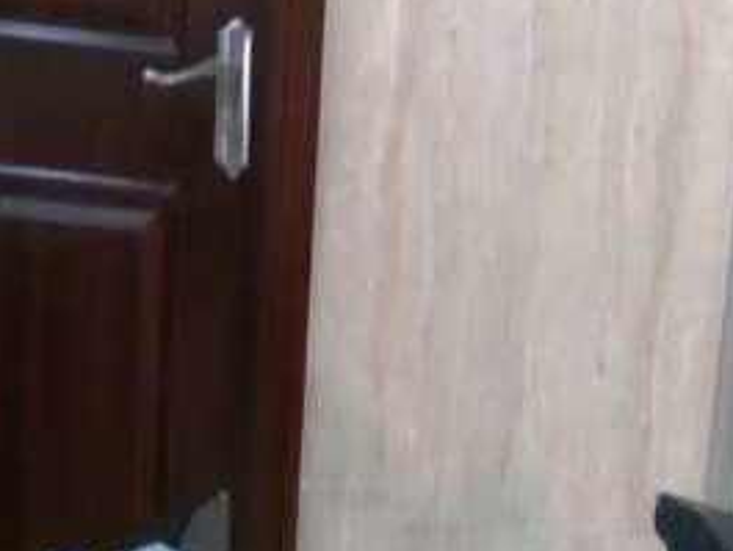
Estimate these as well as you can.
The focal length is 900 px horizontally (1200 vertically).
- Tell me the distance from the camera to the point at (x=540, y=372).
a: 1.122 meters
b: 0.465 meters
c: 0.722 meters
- a: 1.122 meters
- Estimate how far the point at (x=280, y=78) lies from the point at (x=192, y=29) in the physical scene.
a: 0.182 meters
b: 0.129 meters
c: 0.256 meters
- a: 0.182 meters
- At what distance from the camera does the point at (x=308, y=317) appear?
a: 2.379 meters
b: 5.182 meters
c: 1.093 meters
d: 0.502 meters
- c: 1.093 meters
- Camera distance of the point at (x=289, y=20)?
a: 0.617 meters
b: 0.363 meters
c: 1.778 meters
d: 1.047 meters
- d: 1.047 meters
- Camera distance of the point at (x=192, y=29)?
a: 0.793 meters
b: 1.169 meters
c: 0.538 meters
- b: 1.169 meters
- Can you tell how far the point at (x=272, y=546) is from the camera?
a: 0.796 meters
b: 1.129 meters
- b: 1.129 meters
